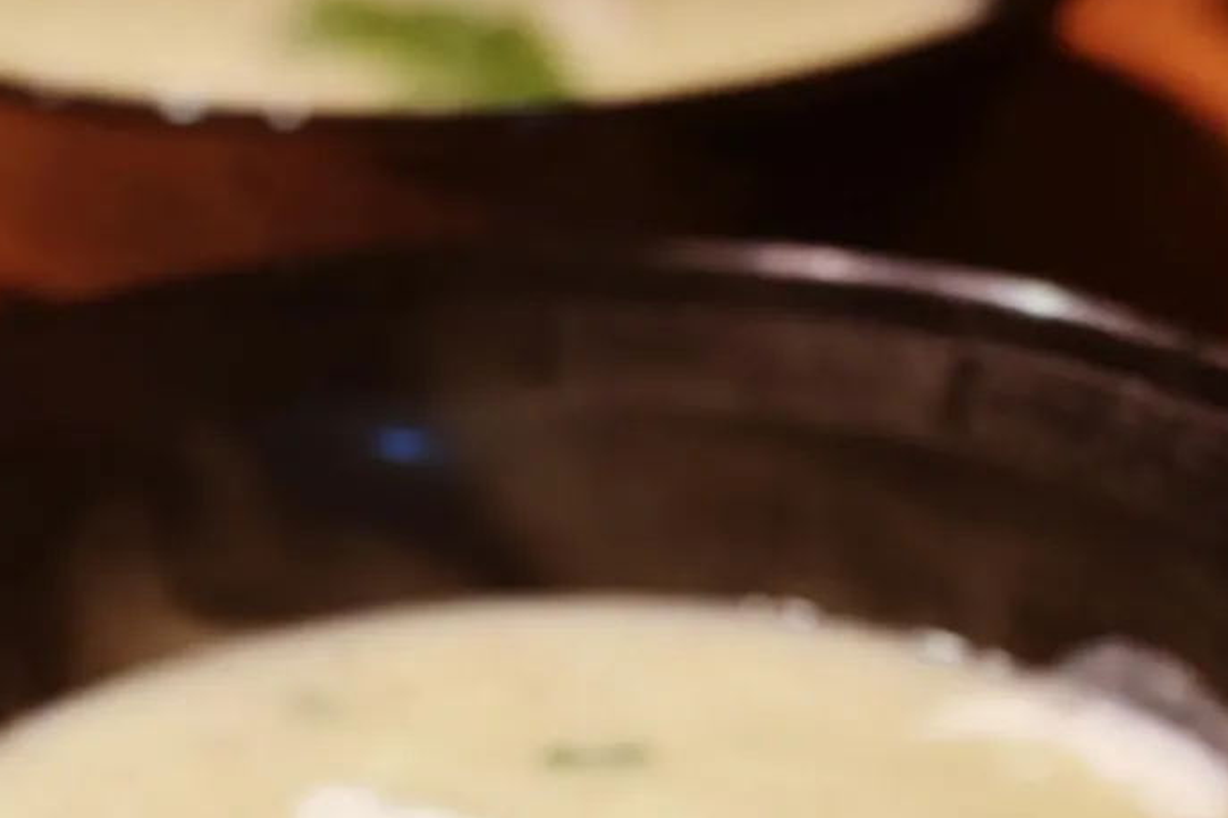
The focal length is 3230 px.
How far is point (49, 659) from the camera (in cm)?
29.3
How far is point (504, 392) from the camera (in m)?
0.297
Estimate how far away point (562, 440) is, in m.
0.299
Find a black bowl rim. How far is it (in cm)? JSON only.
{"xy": [764, 274], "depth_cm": 29.0}
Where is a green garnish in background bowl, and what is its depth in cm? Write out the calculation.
Pixel: (442, 49)
Opposite edges: (299, 9), (571, 88)
Apparent span = √((571 − 299)² + (88 − 9)²) = 283 px
Real span ≈ 3.2 cm
Distance = focal length × real span / apparent span = 3230 × 3.2 / 283 = 36.5 cm
